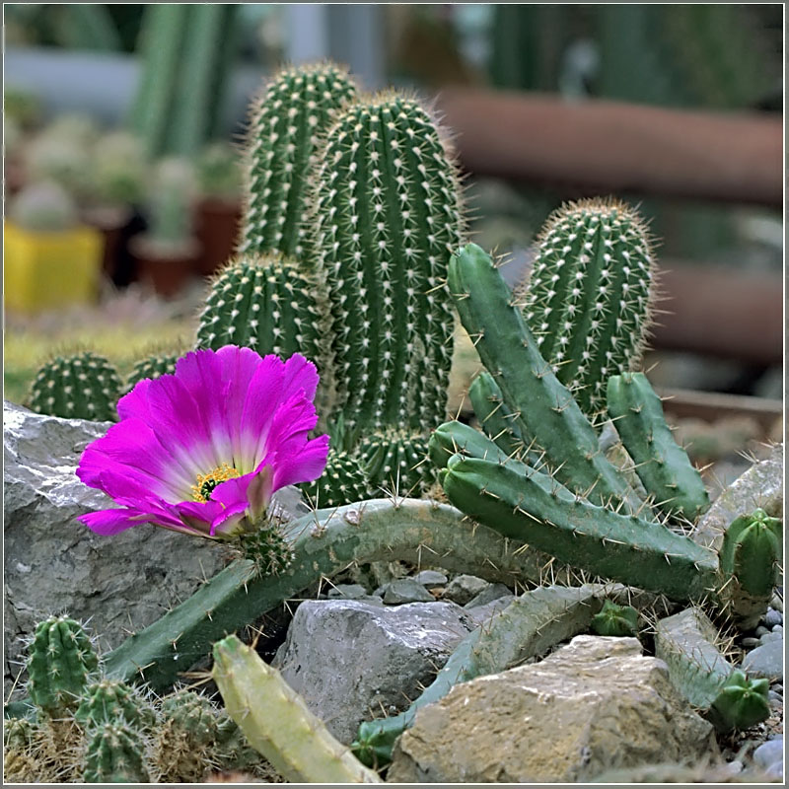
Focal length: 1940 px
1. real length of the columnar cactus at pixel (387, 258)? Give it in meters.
Physically, the columnar cactus at pixel (387, 258) is about 0.141 m in length.
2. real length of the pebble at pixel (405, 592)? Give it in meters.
Physically, the pebble at pixel (405, 592) is about 0.019 m in length.
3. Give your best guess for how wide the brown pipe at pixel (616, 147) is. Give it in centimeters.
The real-world width of the brown pipe at pixel (616, 147) is close to 8.0 cm.
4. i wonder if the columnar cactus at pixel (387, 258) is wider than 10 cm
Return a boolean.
false
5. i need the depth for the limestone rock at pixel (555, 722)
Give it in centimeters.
The camera sees the limestone rock at pixel (555, 722) at a depth of 62.6 cm.
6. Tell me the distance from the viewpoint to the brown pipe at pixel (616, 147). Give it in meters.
Relative to the camera, the brown pipe at pixel (616, 147) sits at a depth of 1.717 m.
